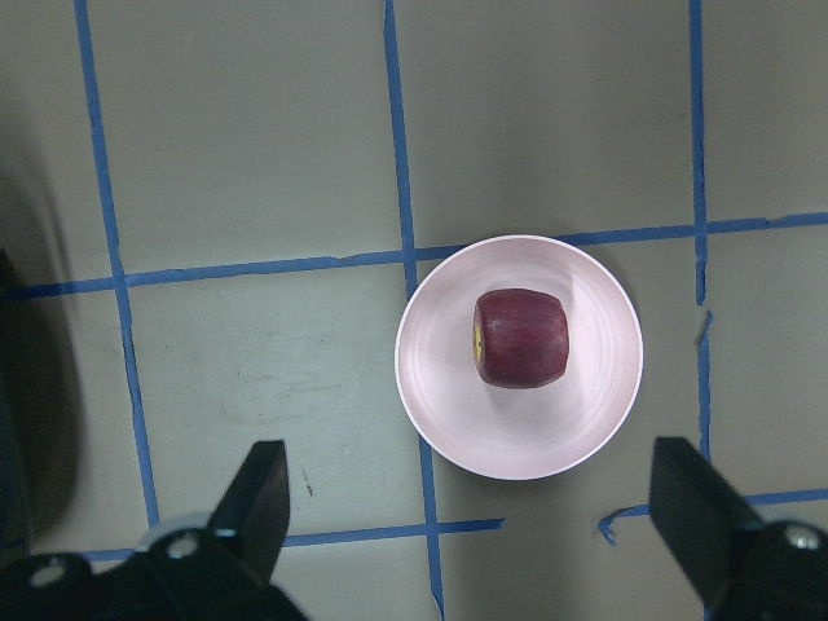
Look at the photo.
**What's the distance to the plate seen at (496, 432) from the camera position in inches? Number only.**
19.9

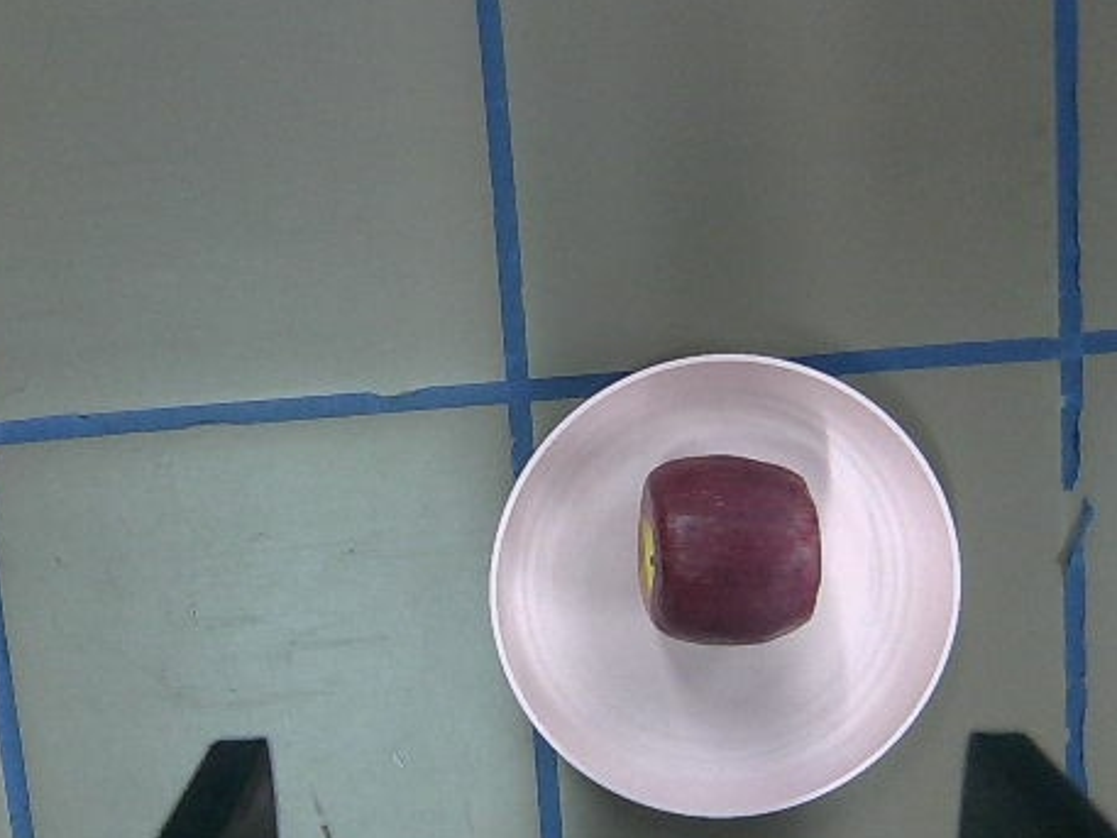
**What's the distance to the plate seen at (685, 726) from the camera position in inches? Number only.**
19.8

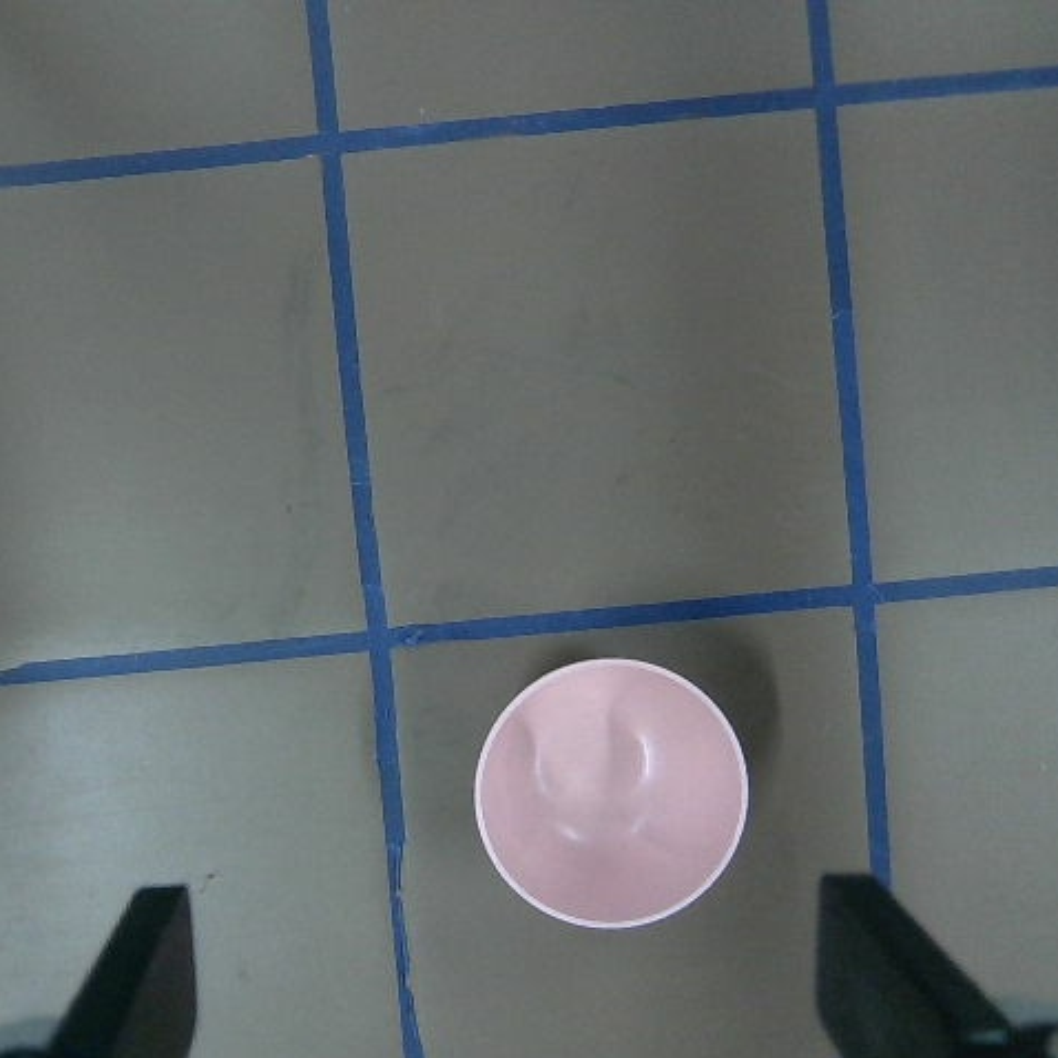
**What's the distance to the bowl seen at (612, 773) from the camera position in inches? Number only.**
19.5

